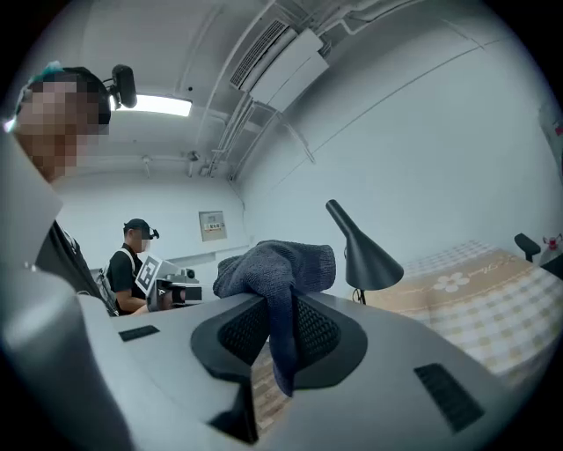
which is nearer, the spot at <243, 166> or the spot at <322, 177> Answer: the spot at <322, 177>
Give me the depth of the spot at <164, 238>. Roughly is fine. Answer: 1.8 m
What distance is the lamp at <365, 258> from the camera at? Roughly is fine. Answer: 0.3 m
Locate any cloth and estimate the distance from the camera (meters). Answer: <280, 269>, 0.1 m
